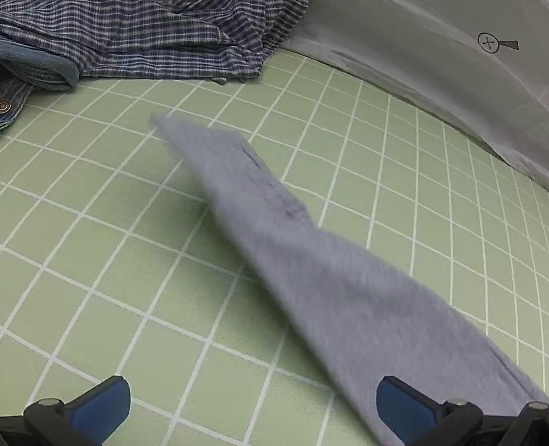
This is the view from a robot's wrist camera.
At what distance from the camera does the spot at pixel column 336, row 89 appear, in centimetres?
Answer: About 41.6 centimetres
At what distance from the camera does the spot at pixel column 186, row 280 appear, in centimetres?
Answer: About 21.9 centimetres
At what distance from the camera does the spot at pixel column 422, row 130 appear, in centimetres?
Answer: About 41.1 centimetres
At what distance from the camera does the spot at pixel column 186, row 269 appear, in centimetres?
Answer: About 22.3 centimetres
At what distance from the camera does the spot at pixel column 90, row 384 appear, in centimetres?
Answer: About 16.6 centimetres
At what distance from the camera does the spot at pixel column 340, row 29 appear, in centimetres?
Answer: About 43.6 centimetres
